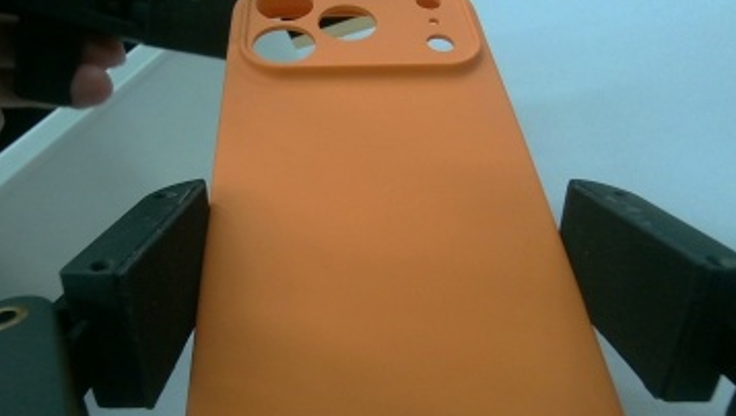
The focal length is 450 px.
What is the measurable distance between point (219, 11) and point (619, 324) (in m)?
0.16

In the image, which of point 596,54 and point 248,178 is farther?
point 596,54

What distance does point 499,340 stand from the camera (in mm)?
75

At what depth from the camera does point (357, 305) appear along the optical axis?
7.7 centimetres

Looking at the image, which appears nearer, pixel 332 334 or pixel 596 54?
pixel 332 334

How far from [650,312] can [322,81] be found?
8.0 centimetres

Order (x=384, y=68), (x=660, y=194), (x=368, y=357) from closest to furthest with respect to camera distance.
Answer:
(x=368, y=357)
(x=384, y=68)
(x=660, y=194)

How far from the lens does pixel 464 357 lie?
0.07 metres

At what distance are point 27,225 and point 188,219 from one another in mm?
198

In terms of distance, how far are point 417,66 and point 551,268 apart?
0.06 m

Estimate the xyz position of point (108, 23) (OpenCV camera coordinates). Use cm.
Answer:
(-9.2, -6.5, 15.5)

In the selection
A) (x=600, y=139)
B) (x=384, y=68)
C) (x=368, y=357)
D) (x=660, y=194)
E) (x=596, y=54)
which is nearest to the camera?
(x=368, y=357)

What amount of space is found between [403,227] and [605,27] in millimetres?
221

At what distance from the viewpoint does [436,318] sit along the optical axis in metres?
0.08

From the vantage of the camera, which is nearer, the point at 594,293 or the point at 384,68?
the point at 594,293

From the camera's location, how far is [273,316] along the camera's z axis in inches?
2.98

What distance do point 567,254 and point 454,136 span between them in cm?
3.4

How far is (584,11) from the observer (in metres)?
0.27

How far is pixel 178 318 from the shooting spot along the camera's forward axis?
0.07 meters

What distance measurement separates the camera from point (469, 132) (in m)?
0.10

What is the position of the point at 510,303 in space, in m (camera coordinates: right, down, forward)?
(0.025, 0.017, 0.079)

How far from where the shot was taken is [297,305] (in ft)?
0.25

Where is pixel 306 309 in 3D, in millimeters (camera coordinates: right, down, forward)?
(-11, 17, 76)
